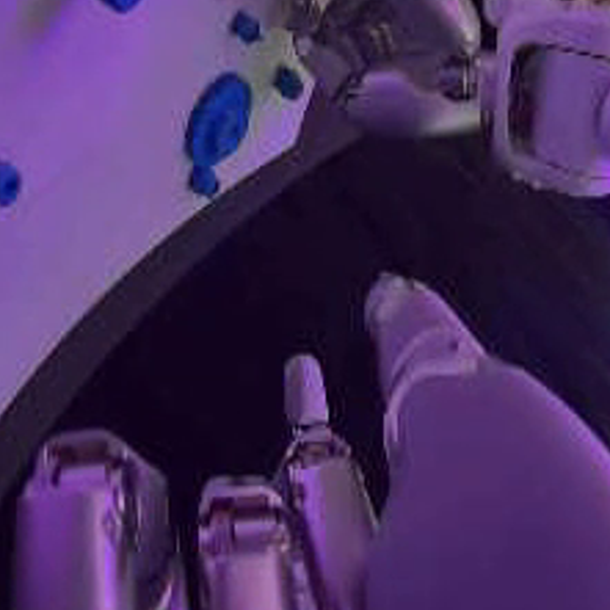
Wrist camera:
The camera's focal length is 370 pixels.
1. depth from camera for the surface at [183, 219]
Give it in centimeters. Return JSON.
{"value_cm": 33.6}
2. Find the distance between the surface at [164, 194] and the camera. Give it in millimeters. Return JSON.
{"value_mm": 292}
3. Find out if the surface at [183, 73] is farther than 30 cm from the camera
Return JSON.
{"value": false}
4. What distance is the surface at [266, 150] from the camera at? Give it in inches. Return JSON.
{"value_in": 15.8}
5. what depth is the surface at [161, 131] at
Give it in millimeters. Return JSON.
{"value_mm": 248}
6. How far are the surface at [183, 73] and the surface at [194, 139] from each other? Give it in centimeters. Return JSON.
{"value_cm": 4.5}
